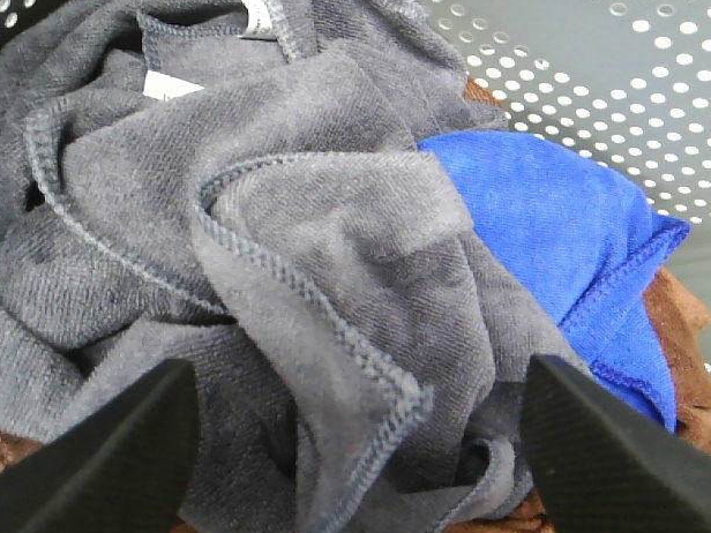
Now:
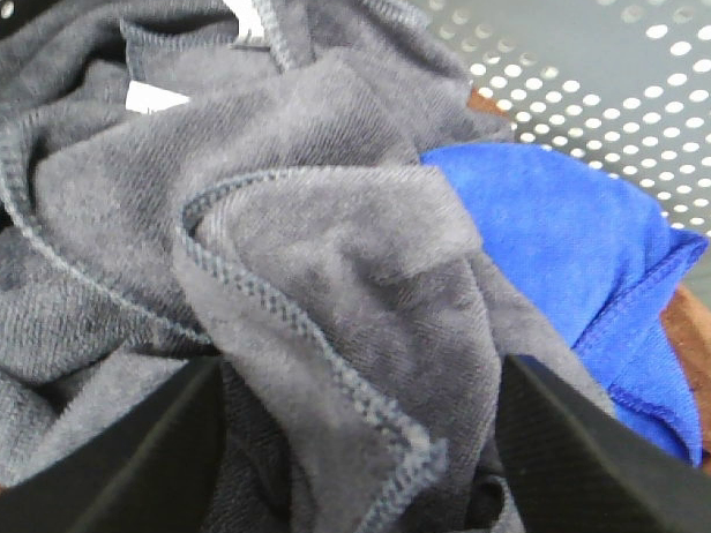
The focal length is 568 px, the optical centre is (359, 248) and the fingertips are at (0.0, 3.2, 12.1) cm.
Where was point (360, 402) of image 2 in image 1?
[360, 356]
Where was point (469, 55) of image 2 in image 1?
[465, 47]
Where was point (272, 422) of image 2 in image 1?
[281, 384]
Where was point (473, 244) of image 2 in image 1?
[465, 225]
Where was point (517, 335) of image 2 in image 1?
[505, 311]
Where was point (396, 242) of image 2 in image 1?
[394, 223]
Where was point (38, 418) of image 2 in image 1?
[68, 380]
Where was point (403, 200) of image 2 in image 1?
[400, 183]
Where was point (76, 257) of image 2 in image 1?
[102, 233]
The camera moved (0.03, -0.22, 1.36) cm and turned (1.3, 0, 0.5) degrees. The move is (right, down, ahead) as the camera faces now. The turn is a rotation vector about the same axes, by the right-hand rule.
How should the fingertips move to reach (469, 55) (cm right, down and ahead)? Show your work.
Same point in image 1: (465, 47)
Lens distortion: small
Without the rotation = (465, 47) rotated by (-1.3, 0, -0.5) degrees = (462, 60)
Parallax in x = 462 - 469 = -7 px, too small to triangulate
Estimated depth ≈ 22.6 cm
Right of the camera = (x - centre x) × depth / focal length = (469 - 359) × 22.6 / 568 = 4.4 cm
Down from the camera = (y - centre y) × depth / focal length = (55 - 248) × 22.6 / 568 = -7.7 cm
From the fingertips = (right, down, depth) - fingertips = (4.4, -7.7, 22.6) - (0.0, 3.2, 12.1) = (4.4, -10.9, 10.5) cm
Between the fingers? no
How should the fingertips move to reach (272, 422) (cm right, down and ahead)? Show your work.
Same point in image 1: (281, 384)
Lens distortion: small
Without the rotation = (281, 384) rotated by (-1.3, 0, -0.5) degrees = (282, 398)
Parallax in y = 398 - 422 = -24 px
Pixels from centre = 398 - 248 = 150 px
Depth = (focal length × move down - pixels from centre × move ahead) / parallax = (568 × (-0.22) - 150 × 1.36) / (-24) = (-124.96 - 204) / (-24) = -328.96 / (-24) = 13.7 cm
Right of the camera = (x - centre x) × depth / focal length = (272 - 359) × 13.7 / 568 = -2.1 cm
Down from the camera = (y - centre y) × depth / focal length = (422 - 248) × 13.7 / 568 = 4.2 cm
From the fingertips = (right, down, depth) - fingertips = (-2.1, 4.2, 13.7) - (0.0, 3.2, 12.1) = (-2.1, 1.0, 1.6) cm
Between the fingers? maybe
